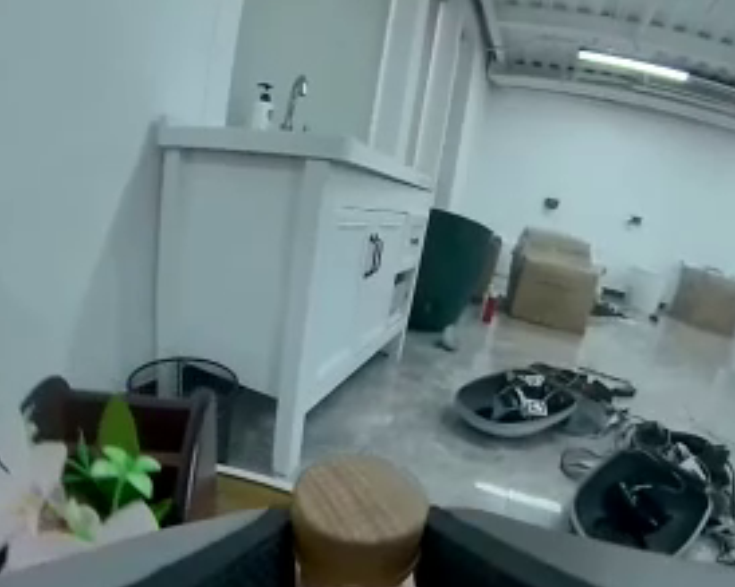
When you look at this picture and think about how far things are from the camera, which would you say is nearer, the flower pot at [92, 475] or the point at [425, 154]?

The flower pot at [92, 475]

